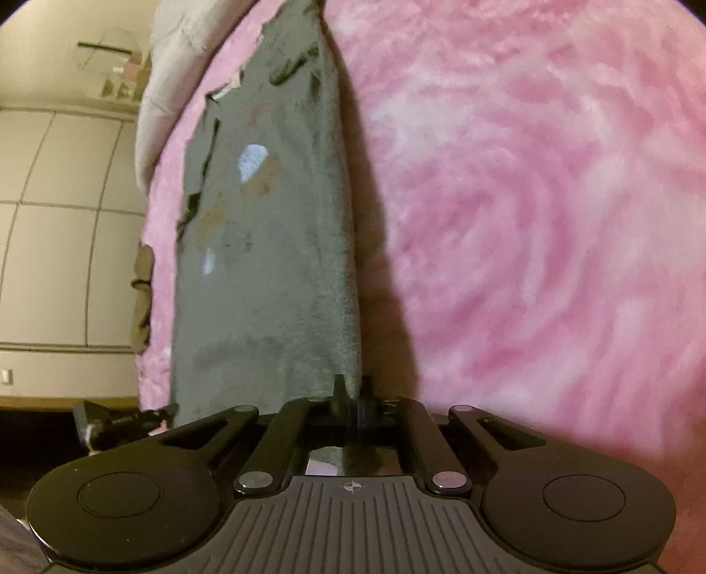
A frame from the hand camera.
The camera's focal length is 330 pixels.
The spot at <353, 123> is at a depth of 20.7 cm.
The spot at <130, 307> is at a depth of 153.9 cm.
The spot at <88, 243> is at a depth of 136.8 cm.
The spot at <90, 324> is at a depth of 134.7 cm.
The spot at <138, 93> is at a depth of 146.4 cm.
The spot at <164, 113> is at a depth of 75.8 cm.
